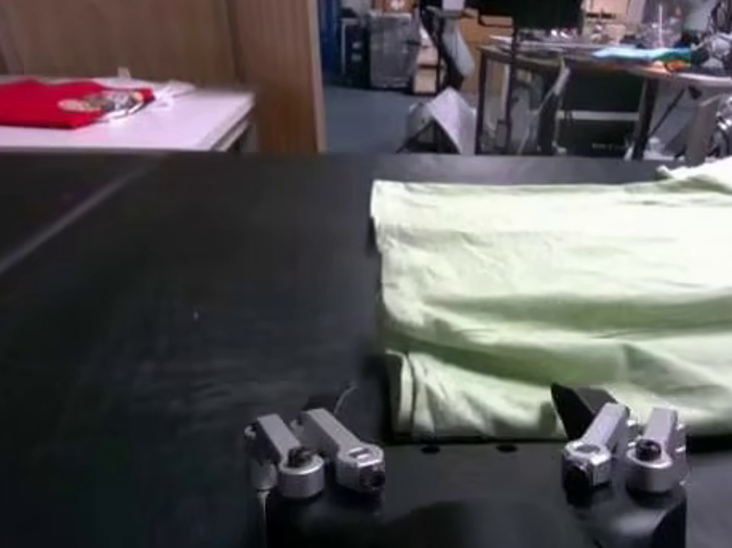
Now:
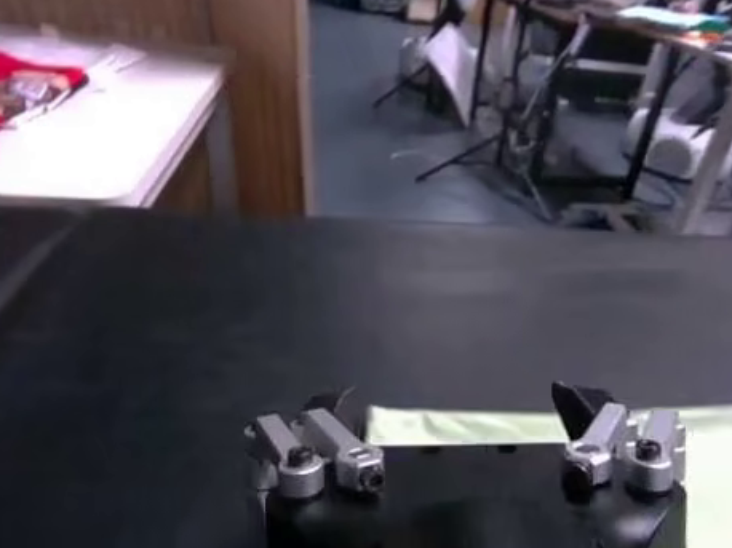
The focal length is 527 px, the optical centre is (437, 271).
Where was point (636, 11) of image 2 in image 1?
[608, 51]
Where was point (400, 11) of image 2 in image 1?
[406, 86]
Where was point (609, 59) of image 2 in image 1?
[602, 110]
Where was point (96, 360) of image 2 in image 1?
[185, 203]
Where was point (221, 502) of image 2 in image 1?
[269, 247]
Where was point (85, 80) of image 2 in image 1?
[153, 98]
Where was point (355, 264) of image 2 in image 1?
[356, 170]
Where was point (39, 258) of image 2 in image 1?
[139, 169]
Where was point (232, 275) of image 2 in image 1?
[270, 174]
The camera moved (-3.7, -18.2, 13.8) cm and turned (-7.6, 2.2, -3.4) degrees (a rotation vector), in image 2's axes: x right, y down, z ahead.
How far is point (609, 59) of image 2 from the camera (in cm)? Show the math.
Match in image 1: (602, 110)
Lens distortion: small
Corrected for the turn = (602, 110) rotated by (7.6, -2.2, 3.4) degrees = (599, 42)
Parallax in y = 42 - 59 = -17 px
Pixels from centre = 42 - 271 = -229 px
Depth = (focal length * move down - pixels from centre * move ahead) / parallax = (527 * (-18.2) - (-229) * 13.8) / (-17) = (-9591.4 - (-3160.2)) / (-17) = -6431.2 / (-17) = 378.3 cm
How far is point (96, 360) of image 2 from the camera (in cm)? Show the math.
Match in image 1: (185, 203)
Lens distortion: small
Corrected for the turn = (185, 203) rotated by (7.6, -2.2, 3.4) degrees = (159, 112)
Parallax in y = 112 - 360 = -248 px
Pixels from centre = 112 - 271 = -159 px
Depth = (focal length * move down - pixels from centre * move ahead) / parallax = (527 * (-18.2) - (-159) * 13.8) / (-248) = (-9591.4 - (-2194.2)) / (-248) = -7397.2 / (-248) = 29.8 cm
